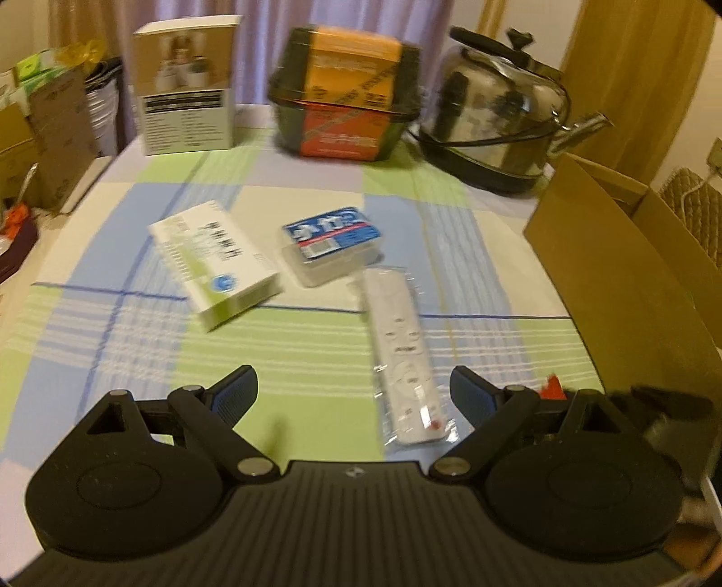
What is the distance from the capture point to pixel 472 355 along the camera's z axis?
0.27 meters

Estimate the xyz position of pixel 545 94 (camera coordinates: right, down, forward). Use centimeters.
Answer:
(26.1, -26.6, 35.2)

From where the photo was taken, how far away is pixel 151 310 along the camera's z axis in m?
0.24

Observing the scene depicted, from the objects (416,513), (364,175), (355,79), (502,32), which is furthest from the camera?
(502,32)

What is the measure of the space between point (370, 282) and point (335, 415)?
11.1 cm

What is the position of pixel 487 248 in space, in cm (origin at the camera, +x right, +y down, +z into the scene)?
(15.3, -4.6, 36.7)

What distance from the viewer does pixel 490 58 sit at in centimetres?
34.6

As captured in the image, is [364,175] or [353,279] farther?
[364,175]

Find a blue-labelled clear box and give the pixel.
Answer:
(332, 246)

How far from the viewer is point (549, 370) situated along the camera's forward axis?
266 millimetres

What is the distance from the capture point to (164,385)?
0.20 m

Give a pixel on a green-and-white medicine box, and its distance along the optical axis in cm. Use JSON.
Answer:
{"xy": [217, 267], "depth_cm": 25.1}

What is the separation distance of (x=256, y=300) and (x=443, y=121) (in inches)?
14.50

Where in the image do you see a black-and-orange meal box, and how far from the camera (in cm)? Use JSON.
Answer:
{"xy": [348, 90], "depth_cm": 34.4}

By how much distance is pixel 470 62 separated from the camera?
36.8 centimetres

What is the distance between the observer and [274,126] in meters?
0.48

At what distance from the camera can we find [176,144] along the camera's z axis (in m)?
0.39

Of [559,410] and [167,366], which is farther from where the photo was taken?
[167,366]

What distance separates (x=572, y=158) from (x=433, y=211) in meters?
0.18

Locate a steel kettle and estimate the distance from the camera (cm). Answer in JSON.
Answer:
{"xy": [501, 113], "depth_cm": 38.4}

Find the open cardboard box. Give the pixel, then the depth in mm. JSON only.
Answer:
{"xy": [632, 253], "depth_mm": 227}

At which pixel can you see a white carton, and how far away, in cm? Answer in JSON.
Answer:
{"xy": [185, 86], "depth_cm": 32.8}

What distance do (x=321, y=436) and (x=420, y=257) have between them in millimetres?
202
